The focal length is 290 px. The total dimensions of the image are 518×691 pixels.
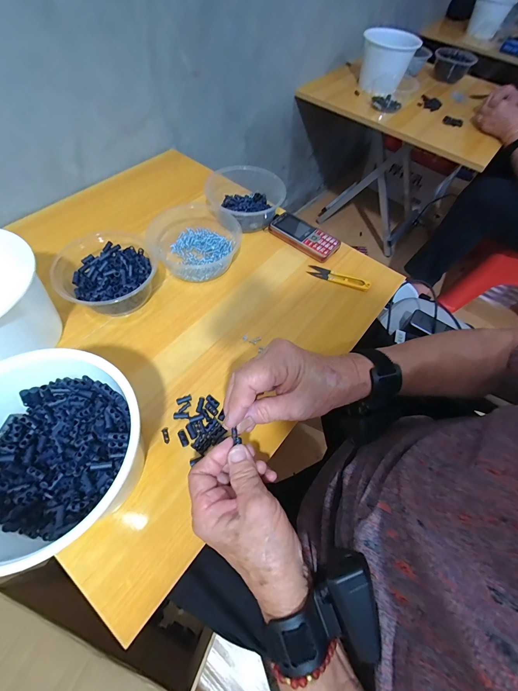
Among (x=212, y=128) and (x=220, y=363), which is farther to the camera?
(x=212, y=128)

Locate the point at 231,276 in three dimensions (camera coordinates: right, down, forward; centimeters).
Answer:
(-4.6, -11.6, 48.8)

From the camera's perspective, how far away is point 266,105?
860mm

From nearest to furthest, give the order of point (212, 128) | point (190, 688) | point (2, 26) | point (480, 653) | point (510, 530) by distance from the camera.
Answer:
point (480, 653)
point (510, 530)
point (2, 26)
point (190, 688)
point (212, 128)

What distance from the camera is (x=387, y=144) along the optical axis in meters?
1.210

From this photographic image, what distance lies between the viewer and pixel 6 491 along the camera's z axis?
270 millimetres

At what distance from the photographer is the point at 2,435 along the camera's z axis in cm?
28.3

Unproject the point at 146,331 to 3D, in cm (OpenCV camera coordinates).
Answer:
(-16.2, -2.0, 42.2)

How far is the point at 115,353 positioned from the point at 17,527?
20.9 centimetres

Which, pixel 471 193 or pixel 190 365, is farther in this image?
pixel 471 193

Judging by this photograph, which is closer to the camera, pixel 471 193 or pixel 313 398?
pixel 313 398

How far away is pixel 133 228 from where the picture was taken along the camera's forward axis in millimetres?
566

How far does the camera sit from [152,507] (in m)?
0.310

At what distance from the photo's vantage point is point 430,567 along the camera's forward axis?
0.205 metres

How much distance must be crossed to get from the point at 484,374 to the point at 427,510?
15.7 centimetres

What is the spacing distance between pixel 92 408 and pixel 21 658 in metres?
0.468

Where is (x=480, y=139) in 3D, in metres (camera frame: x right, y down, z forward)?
(0.622, -0.579, 0.817)

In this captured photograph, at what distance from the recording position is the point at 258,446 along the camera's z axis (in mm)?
352

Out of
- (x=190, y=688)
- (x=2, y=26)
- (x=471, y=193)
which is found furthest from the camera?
(x=471, y=193)

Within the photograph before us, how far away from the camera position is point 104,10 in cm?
46.3

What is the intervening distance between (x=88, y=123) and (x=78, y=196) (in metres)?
0.133

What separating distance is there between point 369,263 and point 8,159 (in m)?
0.627

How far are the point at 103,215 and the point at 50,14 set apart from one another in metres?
0.264
